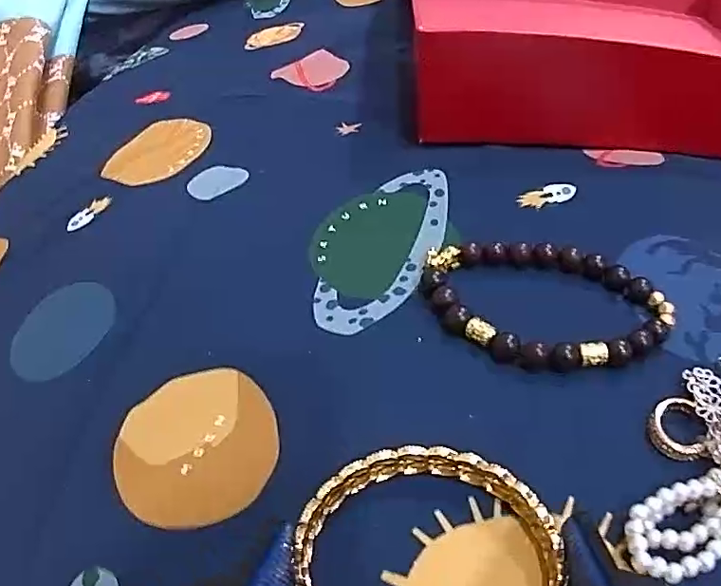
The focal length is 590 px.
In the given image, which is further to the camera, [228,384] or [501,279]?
[501,279]

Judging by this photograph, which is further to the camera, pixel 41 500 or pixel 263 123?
pixel 263 123

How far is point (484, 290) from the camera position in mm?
172

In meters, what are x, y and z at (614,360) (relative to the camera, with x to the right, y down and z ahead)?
(0.068, 0.017, 0.146)

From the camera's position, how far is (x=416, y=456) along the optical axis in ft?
0.423

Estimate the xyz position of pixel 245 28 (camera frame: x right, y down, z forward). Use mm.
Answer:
(-82, -182, 369)

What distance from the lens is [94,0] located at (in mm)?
402

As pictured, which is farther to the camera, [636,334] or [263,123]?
[263,123]

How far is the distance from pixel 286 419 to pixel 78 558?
0.065 meters

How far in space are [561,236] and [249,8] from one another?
1.078 feet

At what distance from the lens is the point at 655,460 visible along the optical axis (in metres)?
0.127

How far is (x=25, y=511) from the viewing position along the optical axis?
0.423 feet

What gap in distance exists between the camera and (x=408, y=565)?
11.5 centimetres

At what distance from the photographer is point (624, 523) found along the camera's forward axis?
116 mm

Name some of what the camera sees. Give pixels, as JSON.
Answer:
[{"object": "gold bangle", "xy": [434, 575]}]

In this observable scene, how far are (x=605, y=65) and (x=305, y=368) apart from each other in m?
0.156

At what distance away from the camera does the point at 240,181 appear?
8.80 inches

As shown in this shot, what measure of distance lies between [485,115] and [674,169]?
80mm
